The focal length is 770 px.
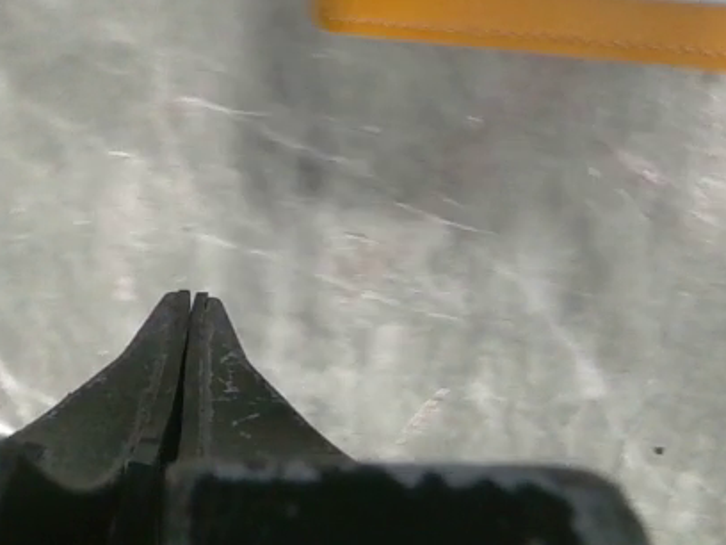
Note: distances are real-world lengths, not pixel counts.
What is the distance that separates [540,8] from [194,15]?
0.228 feet

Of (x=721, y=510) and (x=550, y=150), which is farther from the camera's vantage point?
(x=721, y=510)

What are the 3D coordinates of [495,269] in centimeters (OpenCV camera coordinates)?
(2.8, -0.1, 17.8)

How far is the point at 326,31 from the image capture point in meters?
0.157

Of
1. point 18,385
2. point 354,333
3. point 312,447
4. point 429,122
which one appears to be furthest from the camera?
point 18,385

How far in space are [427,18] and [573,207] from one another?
0.053 metres

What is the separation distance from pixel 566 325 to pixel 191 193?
90 millimetres

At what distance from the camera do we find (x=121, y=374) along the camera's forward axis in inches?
3.82

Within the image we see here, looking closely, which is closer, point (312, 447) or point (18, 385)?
point (312, 447)

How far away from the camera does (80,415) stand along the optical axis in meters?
0.083

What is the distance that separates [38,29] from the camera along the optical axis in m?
0.163

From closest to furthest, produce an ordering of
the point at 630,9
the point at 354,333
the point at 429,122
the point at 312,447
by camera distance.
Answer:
the point at 312,447, the point at 630,9, the point at 429,122, the point at 354,333

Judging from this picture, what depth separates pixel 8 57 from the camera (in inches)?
6.58

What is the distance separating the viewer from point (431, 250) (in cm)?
17.7

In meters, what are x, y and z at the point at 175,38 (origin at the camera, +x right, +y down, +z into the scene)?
(-0.041, -0.051, 0.161)

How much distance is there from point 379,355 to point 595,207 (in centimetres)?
6.0

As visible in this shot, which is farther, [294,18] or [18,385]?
[18,385]

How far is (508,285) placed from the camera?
0.588ft

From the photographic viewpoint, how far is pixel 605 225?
17.0 centimetres

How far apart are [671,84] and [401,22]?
0.053m

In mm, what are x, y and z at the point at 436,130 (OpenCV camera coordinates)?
(15, -30, 165)

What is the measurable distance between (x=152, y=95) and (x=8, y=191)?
1.94 inches

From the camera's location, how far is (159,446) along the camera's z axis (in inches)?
2.96
